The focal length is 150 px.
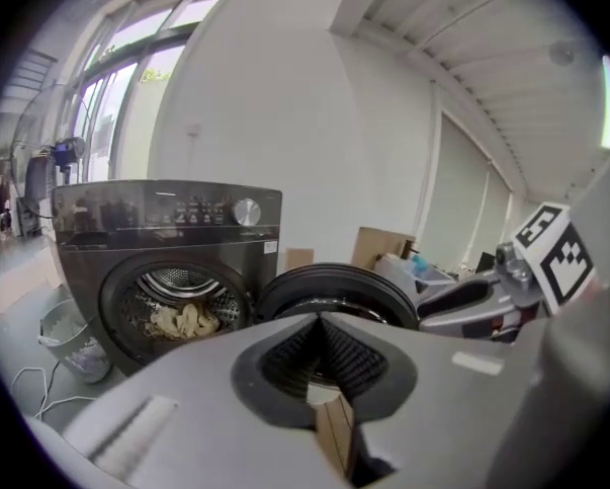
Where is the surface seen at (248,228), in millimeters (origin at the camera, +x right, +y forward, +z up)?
(-137, 358, 39)

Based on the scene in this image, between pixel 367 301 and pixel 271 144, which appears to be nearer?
pixel 367 301

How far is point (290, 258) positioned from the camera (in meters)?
1.110

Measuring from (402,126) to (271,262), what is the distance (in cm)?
144.6

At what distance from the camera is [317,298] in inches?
12.94

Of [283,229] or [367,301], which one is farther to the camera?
[283,229]

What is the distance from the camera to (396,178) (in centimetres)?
105.9

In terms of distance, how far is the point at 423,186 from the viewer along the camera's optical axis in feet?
3.652

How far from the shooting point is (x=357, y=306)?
0.300m

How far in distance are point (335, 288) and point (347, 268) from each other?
1.94 inches

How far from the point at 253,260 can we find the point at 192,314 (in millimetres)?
454

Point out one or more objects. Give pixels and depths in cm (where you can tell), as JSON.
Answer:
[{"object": "door", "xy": [336, 292], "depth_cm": 31.6}, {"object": "machine", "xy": [170, 227]}]

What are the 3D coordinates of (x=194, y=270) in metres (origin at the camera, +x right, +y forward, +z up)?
(-0.260, 0.316, -0.062)

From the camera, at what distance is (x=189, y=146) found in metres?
0.791

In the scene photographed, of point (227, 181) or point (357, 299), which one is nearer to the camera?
point (357, 299)

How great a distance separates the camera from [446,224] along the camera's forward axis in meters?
1.495

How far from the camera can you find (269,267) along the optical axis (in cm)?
44.3

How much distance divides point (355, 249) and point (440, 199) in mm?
1312
